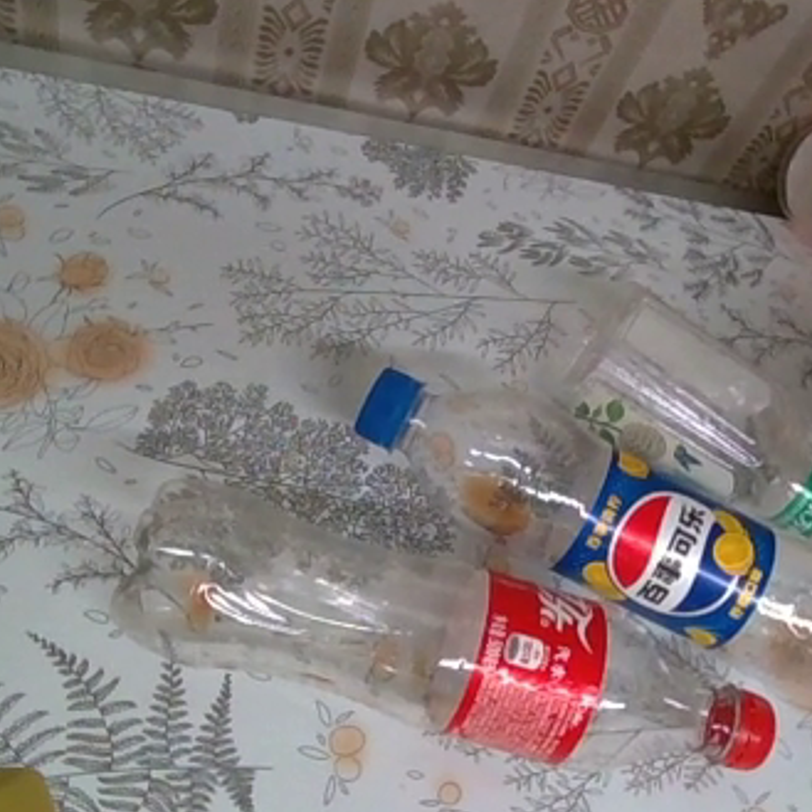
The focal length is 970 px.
[request] Will moving the gripper forward by 400 millimetres overshoot the blue-capped bottle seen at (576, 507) at the fingertips? Reply YES or NO.
[reply] YES.
[request] Is the dark blue label within 100 millimetres of the gripper fingertips along a straight line? Reply YES or NO.
[reply] NO.
[request] Should the gripper move to the right or to the left in order to pull away from the blue-capped bottle?
[reply] Left.
